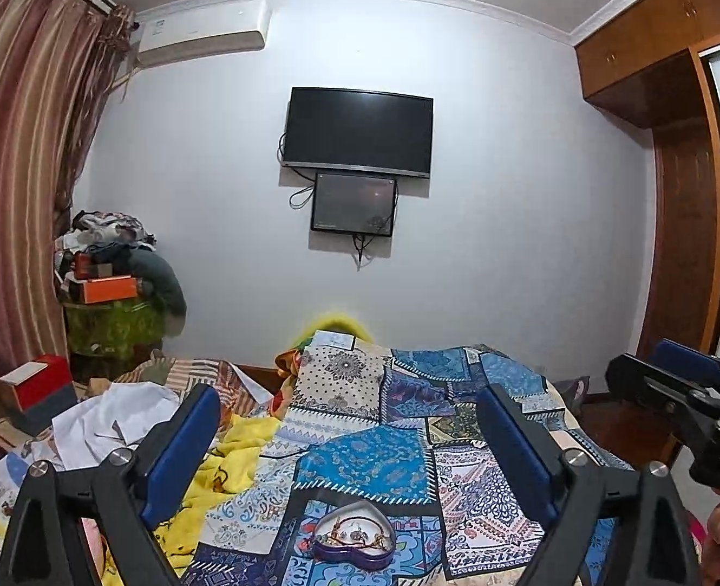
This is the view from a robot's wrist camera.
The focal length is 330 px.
The yellow cloth at pixel <234, 462> appears at a camera distance of 0.5m.
The z-distance from the camera to pixel <508, 378> is 0.9m.
Measured from the camera, pixel <554, 159> is 1.6m away.
Of the two, pixel <352, 108> and the heart-shaped purple jewelry dish at pixel <354, 539>, the one nearest the camera is the heart-shaped purple jewelry dish at pixel <354, 539>.
From where the picture was taken, the bed at pixel <483, 483> is about 0.4m away.
Measured from the camera, the patchwork bedspread at pixel <370, 462> is 0.5m away.
In this image, the depth of pixel <264, 139> is roughly 1.6m.
By my estimate, pixel <232, 49> is 1.5m from the camera.
